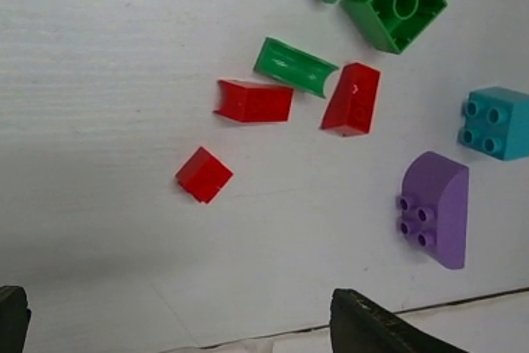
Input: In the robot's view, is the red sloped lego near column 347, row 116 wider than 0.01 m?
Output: yes
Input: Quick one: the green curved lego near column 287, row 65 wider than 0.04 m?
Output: no
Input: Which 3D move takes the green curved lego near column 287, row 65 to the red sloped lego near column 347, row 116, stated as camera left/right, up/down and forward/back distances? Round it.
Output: 0.03 m right, 0.02 m down and 0.01 m forward
